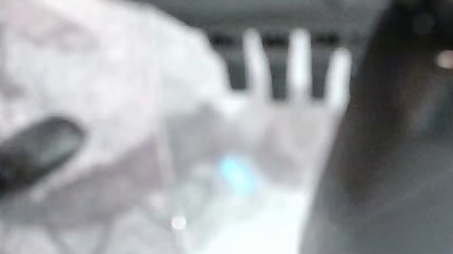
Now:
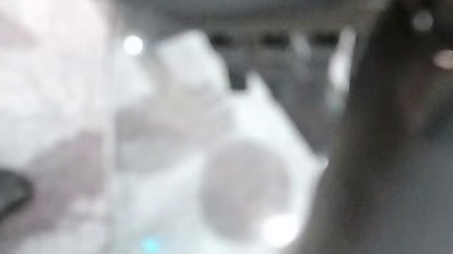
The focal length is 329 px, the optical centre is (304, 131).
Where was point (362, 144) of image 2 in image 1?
on the gripper
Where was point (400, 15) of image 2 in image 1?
on the gripper
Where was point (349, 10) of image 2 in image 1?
on the gripper
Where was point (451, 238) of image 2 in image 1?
on the gripper
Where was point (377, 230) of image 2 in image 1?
on the gripper
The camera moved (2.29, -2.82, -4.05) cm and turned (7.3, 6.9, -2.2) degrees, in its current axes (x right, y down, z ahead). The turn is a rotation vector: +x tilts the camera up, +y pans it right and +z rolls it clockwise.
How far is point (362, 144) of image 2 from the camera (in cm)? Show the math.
Match in image 1: it moves with the camera, so can't triangulate
Depth ≈ 6.4 cm
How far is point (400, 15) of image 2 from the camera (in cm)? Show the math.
Match in image 1: it moves with the camera, so can't triangulate
Depth ≈ 5.7 cm
